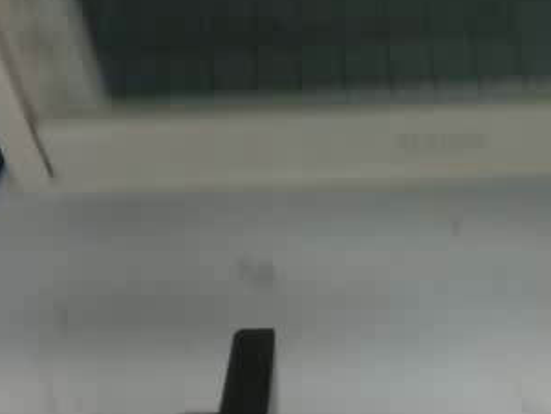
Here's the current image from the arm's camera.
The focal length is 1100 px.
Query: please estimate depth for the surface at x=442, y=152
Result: It's 484 mm away.
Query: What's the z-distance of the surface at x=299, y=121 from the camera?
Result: The depth is 470 mm.
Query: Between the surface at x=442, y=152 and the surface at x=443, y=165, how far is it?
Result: About 8 mm apart.
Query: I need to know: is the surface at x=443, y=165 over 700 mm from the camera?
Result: Nope
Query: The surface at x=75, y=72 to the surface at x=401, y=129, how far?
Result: approx 138 mm
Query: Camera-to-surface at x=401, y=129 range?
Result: The depth is 473 mm.
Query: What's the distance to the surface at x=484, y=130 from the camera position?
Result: Looks like 474 mm.
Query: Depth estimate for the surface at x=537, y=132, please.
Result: Depth: 475 mm.
